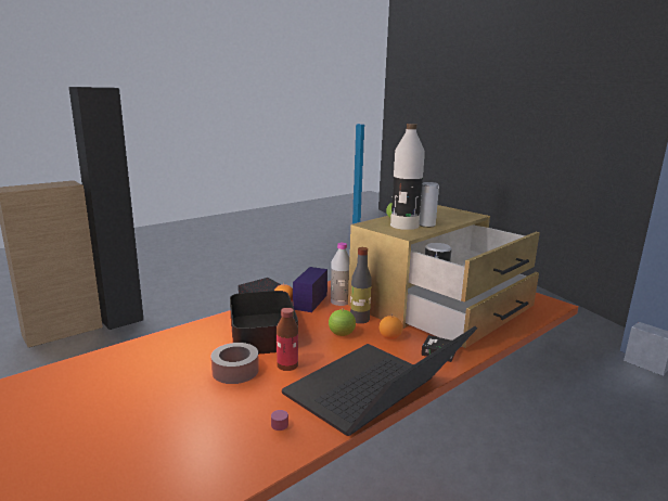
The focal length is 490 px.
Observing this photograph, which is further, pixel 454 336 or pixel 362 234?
pixel 362 234

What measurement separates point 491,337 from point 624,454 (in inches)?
49.55

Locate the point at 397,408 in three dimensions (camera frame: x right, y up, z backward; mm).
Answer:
(142, -354, -1102)

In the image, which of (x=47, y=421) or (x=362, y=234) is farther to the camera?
(x=362, y=234)

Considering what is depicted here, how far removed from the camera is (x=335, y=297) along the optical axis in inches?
63.43

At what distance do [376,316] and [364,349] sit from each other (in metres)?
0.226

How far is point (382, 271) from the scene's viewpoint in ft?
4.851

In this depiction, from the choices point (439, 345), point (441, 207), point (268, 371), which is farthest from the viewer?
point (441, 207)

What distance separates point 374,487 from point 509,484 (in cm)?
54.3

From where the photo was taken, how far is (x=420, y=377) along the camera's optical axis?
108.0 cm

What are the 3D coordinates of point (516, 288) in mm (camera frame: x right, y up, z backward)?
(553, -117, -1489)

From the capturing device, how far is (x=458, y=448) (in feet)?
7.101

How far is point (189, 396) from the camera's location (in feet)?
3.692

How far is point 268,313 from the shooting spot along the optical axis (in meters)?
1.537

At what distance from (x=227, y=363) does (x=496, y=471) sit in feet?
4.673

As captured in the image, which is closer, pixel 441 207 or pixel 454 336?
pixel 454 336

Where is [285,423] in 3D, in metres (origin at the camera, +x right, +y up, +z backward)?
(-0.100, -0.360, -1.022)

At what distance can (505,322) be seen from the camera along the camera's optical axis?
1492 mm

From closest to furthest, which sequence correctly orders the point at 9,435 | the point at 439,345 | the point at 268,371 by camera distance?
the point at 9,435
the point at 268,371
the point at 439,345

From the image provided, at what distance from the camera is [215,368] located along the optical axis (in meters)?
1.180

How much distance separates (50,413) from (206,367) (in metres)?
0.348

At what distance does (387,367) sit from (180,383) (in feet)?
1.663

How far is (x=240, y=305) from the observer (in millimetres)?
1505
